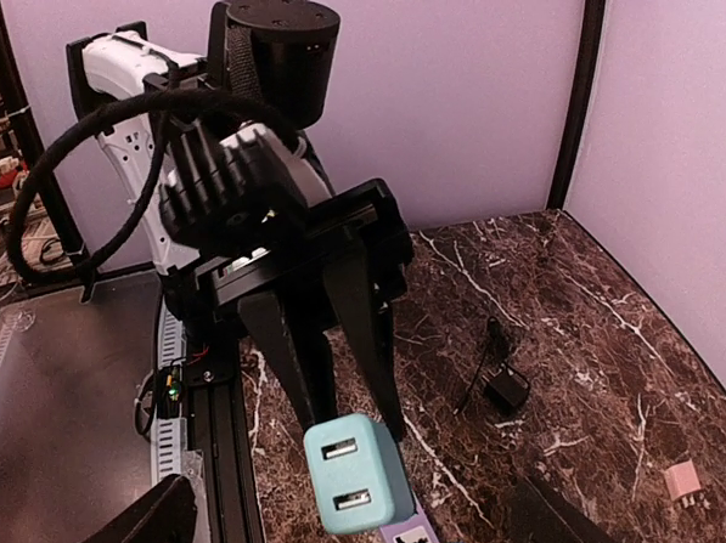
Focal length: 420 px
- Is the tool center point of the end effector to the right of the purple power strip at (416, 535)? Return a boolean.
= false
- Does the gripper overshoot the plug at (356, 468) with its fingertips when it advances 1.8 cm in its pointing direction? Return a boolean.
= false
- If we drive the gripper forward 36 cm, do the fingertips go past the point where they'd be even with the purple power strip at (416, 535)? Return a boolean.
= true
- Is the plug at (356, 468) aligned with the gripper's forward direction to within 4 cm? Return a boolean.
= true
